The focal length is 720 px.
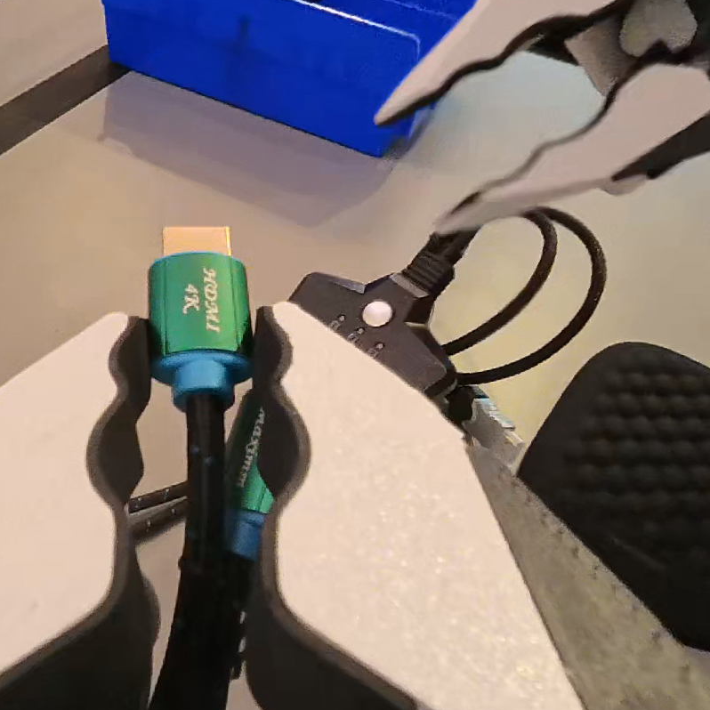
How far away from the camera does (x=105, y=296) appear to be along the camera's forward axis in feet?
1.39

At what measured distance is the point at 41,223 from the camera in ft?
1.50

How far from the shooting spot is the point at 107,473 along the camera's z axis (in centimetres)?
9.0

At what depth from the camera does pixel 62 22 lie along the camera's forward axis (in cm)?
67.0

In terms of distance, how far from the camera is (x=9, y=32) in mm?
635

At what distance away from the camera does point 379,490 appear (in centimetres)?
8.9

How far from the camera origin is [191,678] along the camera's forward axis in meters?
0.12

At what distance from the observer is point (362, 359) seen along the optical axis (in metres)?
0.11

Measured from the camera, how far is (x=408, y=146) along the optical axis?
24.94 inches
